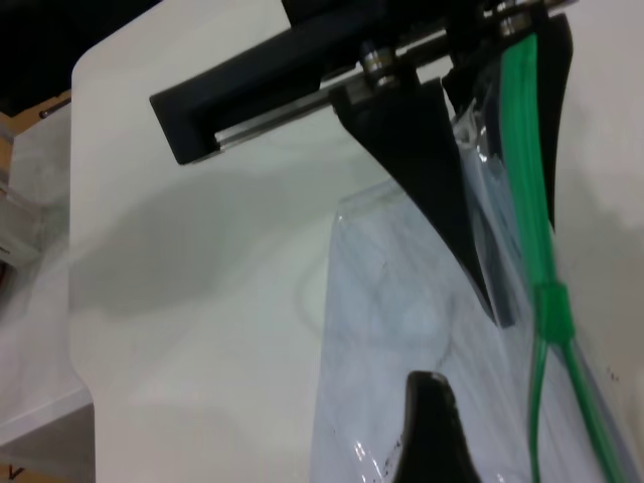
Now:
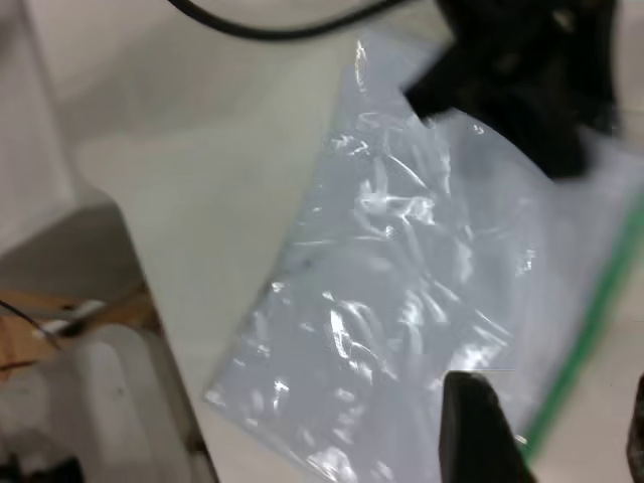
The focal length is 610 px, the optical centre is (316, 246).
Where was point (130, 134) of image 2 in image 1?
[131, 298]
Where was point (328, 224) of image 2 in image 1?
[334, 449]
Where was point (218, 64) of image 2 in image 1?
[241, 228]
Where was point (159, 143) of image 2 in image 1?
[157, 312]
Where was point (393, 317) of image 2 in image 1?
out of view
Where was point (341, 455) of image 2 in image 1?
out of view
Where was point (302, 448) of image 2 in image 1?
out of view
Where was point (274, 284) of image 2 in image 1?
out of view
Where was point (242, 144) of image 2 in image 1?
[247, 323]
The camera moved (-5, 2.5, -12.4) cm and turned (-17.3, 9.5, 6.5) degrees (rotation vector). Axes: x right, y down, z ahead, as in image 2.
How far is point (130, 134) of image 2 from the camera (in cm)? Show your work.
In image 1: (131, 298)
Lens distortion: small
Without the rotation = (131, 298) rotated by (17.3, -9.5, -6.5) degrees = (6, 138)
Disparity in x = 6 - 130 = -124 px
Pixels from centre = 6 - 316 = -310 px
Depth = (focal length · move right - pixels from centre · move ahead) / disparity = (610 · (-5) - (-310) · (-12.4)) / (-124) = (-3050 - 3844) / (-124) = -6894 / (-124) = 55.6 cm
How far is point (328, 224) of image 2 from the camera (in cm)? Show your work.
In image 1: (334, 449)
Lens distortion: small
Without the rotation = (334, 449) rotated by (17.3, -9.5, -6.5) degrees = (245, 261)
Disparity in x = 245 - 328 = -83 px
Pixels from centre = 245 - 316 = -71 px
Depth = (focal length · move right - pixels from centre · move ahead) / disparity = (610 · (-5) - (-71) · (-12.4)) / (-83) = (-3050 - 880.4) / (-83) = -3930.4 / (-83) = 47.4 cm
